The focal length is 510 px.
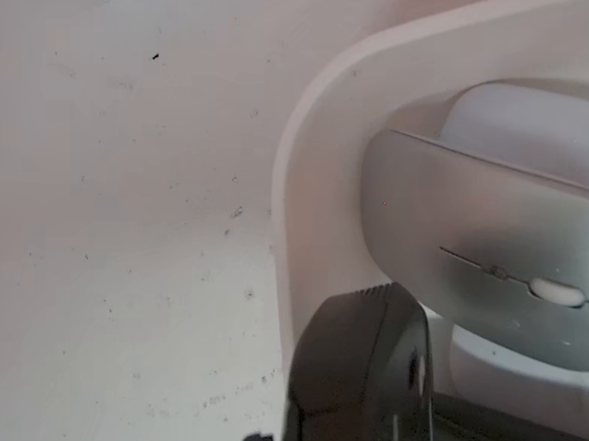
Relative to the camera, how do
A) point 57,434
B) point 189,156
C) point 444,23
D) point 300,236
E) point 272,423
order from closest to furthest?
point 444,23 < point 300,236 < point 272,423 < point 189,156 < point 57,434

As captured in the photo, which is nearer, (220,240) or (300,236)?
(300,236)

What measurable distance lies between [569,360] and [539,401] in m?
0.027

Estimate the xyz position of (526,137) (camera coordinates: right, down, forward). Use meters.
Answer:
(0.082, -0.028, 0.168)

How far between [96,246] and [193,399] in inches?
4.09

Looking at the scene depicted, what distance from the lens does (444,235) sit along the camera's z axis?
16.5 centimetres

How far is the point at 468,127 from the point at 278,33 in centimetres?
11.1

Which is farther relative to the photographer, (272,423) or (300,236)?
(272,423)

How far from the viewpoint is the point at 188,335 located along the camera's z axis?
0.285 m

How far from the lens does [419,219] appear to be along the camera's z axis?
0.570ft

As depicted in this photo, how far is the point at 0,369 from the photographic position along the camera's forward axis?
14.55 inches

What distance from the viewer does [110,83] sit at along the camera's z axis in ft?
1.022

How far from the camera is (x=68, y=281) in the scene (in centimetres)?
33.4

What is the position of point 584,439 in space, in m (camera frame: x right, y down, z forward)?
(0.089, 0.062, 0.149)

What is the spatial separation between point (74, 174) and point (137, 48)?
8.4 centimetres

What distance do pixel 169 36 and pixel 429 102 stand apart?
0.530 feet

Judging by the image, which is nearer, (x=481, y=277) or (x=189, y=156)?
(x=481, y=277)

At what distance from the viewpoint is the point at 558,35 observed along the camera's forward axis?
0.467 ft

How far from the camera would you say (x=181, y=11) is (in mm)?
281

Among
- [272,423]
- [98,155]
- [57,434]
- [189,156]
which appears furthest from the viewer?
[57,434]

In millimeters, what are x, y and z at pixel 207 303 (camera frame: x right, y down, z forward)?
(-42, 40, 278)

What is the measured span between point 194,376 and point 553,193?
20.9 centimetres

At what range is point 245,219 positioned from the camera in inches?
10.35
